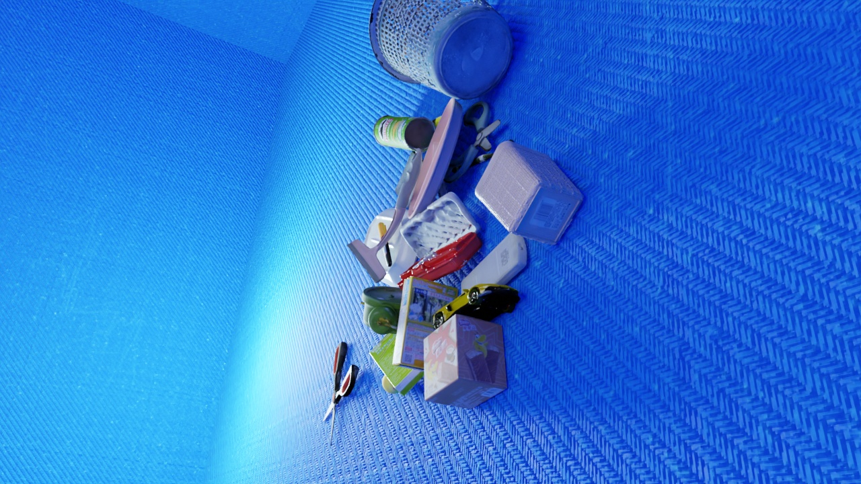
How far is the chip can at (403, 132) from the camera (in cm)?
131.4
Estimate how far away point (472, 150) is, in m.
1.051
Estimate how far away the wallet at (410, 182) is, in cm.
128.9
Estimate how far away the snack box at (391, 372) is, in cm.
105.3
